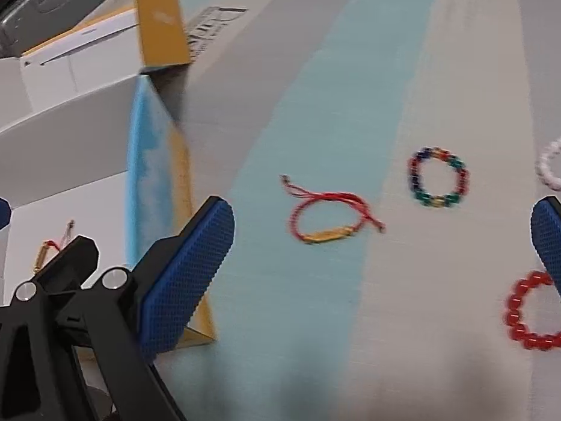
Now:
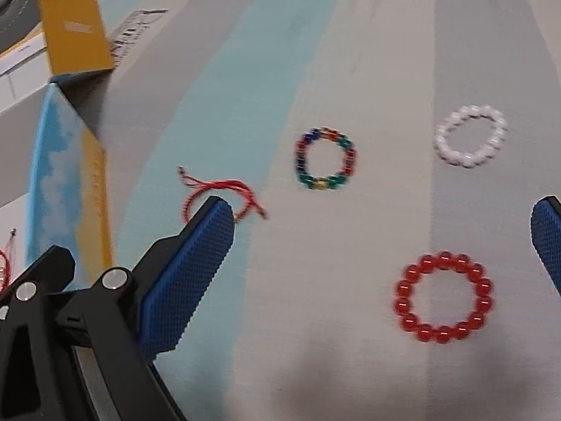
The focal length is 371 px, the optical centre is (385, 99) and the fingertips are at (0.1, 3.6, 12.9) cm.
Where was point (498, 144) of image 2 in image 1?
out of view
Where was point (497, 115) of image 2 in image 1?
out of view
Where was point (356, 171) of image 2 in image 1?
[469, 191]
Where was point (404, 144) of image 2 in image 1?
[511, 168]
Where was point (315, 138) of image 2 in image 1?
[427, 157]
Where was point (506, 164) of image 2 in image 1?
out of view
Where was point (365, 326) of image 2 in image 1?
[478, 336]
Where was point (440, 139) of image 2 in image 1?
[543, 165]
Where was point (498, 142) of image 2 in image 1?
out of view
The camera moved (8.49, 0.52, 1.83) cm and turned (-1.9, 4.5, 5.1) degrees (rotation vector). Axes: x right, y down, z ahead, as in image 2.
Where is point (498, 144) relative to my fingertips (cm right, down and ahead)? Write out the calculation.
Same point in image 1: out of view, so can't triangulate
Depth ~ 33.3 cm
Right of the camera ~ 10.5 cm
Down from the camera ~ 4.2 cm
From the fingertips = (right, down, depth) - fingertips = (10.5, 4.2, 33.3) - (0.1, 3.6, 12.9) = (10.4, 0.6, 20.4) cm
Between the fingers? no
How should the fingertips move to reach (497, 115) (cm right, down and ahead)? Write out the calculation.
Same point in image 1: out of view, so can't triangulate
Depth ~ 35.5 cm
Right of the camera ~ 11.0 cm
Down from the camera ~ 1.6 cm
From the fingertips = (right, down, depth) - fingertips = (11.0, 1.6, 35.5) - (0.1, 3.6, 12.9) = (10.9, -2.0, 22.6) cm
Between the fingers? no
